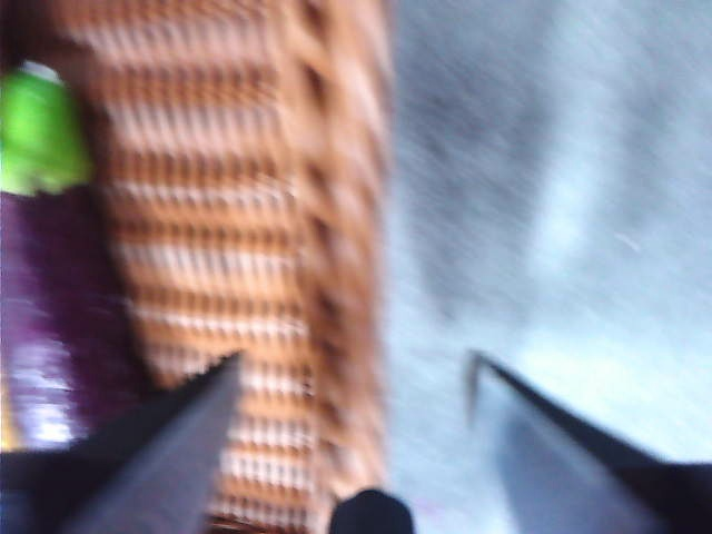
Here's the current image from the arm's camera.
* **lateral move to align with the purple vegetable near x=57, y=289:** 3.3 inches to the left
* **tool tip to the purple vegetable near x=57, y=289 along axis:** 0.5 inches
